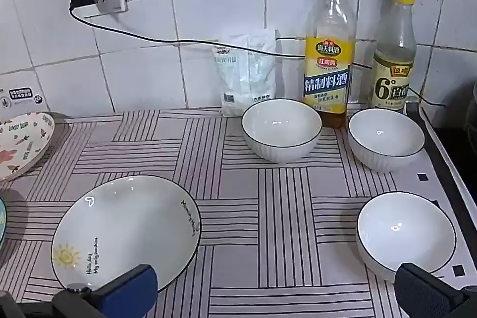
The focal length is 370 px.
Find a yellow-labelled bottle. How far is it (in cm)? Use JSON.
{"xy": [333, 23], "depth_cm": 49.5}
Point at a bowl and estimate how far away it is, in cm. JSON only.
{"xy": [281, 128], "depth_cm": 58.0}
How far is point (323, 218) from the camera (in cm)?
48.5
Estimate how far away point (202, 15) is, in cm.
54.0
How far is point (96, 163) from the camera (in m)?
0.56
